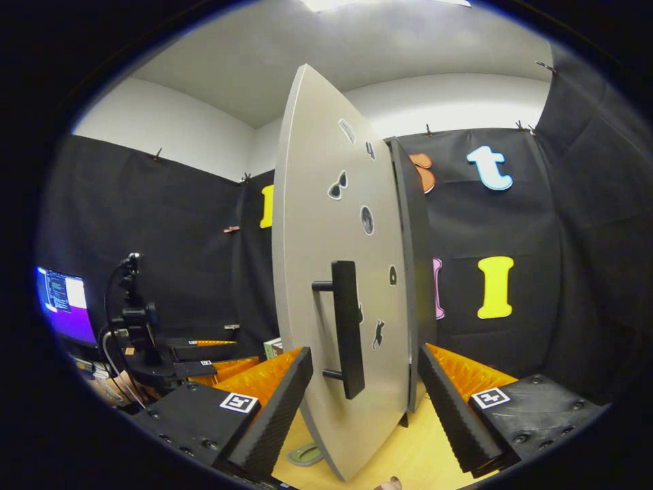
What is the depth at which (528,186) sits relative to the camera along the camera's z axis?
0.638m

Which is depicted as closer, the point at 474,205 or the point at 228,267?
the point at 474,205

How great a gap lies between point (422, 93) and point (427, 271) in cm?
137.8

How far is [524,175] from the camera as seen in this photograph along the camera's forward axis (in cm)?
64.7

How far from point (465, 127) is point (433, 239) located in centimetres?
77.3

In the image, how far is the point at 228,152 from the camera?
1.631 metres

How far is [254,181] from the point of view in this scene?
1431 millimetres

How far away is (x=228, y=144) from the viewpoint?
5.365 feet

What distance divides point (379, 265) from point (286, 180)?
0.685ft

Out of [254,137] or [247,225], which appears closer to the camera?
[247,225]

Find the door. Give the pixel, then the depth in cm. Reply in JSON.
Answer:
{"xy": [338, 273], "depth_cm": 16.4}

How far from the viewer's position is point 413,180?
1.825 feet

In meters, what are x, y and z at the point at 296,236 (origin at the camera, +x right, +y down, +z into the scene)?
(-0.025, -0.008, 0.174)

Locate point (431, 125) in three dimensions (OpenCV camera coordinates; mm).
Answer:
(563, -786, 959)

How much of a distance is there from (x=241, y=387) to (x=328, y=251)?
15.4cm

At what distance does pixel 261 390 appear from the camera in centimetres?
8.6

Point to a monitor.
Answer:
(63, 302)

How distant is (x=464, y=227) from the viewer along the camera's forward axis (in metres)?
0.796

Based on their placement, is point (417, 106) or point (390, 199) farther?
point (417, 106)
